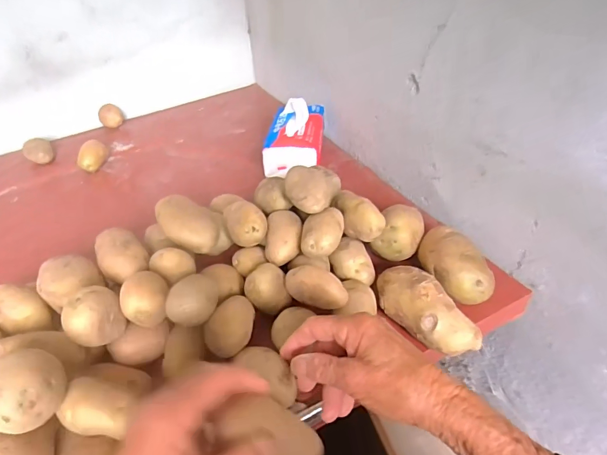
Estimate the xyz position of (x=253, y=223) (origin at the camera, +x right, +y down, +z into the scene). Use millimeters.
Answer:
(-60, -5, 477)

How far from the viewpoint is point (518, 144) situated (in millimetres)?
452

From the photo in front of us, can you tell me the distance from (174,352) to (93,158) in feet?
1.53

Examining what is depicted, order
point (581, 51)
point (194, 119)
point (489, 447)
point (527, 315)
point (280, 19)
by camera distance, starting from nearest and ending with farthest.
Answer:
point (489, 447), point (581, 51), point (527, 315), point (280, 19), point (194, 119)

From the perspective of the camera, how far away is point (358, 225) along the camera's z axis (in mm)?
480

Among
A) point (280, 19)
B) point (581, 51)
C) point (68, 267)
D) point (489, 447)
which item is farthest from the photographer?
point (280, 19)

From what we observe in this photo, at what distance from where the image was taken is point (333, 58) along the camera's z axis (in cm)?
67.8

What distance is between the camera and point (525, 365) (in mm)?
561

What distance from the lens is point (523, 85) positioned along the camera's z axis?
42.3cm

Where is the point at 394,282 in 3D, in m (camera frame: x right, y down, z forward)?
(0.095, 0.058, 0.447)

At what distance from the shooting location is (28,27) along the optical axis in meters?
0.72

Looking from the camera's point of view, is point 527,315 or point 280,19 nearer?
point 527,315

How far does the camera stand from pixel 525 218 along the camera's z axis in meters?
0.48

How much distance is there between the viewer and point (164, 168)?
728 mm

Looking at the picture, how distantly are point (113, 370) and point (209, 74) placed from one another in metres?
0.72

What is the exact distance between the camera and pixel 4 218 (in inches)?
25.48

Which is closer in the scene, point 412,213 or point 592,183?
point 592,183

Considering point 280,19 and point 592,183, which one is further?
point 280,19

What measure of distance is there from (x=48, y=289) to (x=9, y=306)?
39 mm

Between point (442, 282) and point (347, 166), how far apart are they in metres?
0.29

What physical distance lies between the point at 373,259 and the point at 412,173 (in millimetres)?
174

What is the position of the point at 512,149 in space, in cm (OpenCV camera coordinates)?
(22.3, -8.4, 46.1)

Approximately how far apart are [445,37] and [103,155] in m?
0.59
